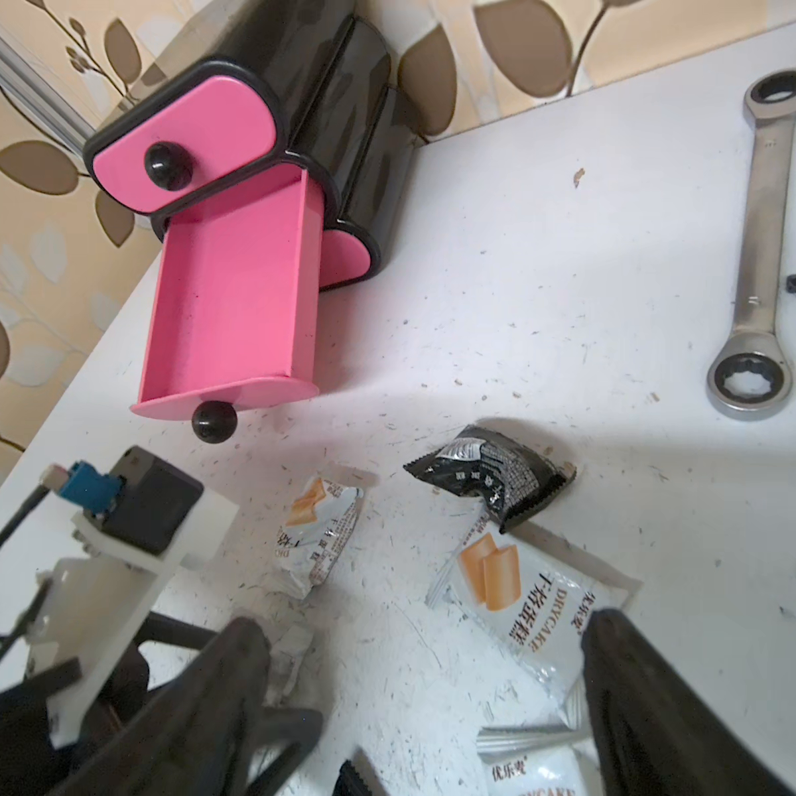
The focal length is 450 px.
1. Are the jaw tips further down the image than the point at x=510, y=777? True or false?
False
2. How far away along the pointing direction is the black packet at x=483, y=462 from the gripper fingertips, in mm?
128 millimetres
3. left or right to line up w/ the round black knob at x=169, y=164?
Left
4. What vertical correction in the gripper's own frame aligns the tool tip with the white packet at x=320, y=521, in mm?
102 millimetres down
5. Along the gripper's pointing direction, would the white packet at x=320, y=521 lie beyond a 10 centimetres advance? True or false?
True
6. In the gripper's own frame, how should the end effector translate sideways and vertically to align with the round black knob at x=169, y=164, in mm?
181 millimetres left, then 81 millimetres up
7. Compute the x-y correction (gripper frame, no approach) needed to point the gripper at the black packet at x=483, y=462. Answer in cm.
3.3 centimetres right, then 4.5 centimetres down
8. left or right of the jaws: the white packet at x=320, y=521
Left
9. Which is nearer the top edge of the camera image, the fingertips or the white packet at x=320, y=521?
The white packet at x=320, y=521
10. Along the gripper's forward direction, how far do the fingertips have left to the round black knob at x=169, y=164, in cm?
29.1 centimetres
